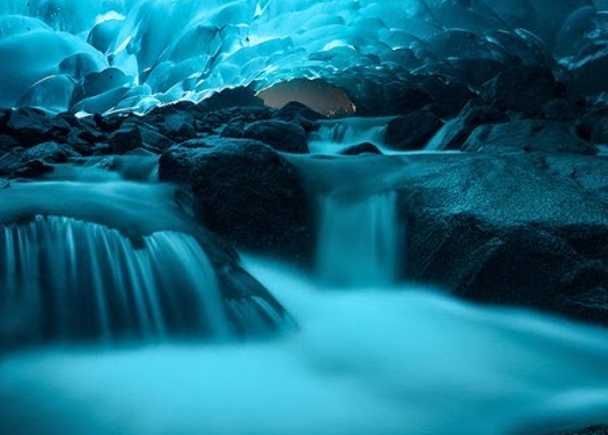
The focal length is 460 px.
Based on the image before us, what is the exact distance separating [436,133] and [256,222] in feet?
17.4

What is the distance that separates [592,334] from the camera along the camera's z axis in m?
2.97

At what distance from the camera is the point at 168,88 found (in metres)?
14.8

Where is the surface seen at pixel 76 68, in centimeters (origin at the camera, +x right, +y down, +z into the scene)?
(-865, -565, 1616)

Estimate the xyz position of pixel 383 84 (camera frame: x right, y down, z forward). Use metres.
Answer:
(2.19, -3.78, 13.07)

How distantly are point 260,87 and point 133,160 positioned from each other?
10.5m

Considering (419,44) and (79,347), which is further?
(419,44)

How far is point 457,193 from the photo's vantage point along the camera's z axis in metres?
3.55

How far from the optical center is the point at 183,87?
14.7 meters

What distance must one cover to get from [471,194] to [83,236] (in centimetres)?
267

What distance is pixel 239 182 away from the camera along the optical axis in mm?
3650

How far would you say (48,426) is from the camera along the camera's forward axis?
1776 mm

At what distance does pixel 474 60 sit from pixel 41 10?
54.9ft

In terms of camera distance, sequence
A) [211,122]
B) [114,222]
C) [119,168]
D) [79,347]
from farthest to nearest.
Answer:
[211,122]
[119,168]
[114,222]
[79,347]

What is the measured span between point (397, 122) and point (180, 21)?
1095 centimetres

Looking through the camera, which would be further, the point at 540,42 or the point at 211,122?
the point at 540,42

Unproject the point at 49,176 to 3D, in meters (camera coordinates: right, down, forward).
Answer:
(-2.68, -0.43, 4.55)

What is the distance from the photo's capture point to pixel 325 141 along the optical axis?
959 cm

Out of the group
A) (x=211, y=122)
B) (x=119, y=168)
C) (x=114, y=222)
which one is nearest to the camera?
(x=114, y=222)

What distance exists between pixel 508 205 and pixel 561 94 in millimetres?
7916

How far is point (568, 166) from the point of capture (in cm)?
399

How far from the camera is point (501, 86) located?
9.39m

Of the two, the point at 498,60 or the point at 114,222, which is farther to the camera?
the point at 498,60
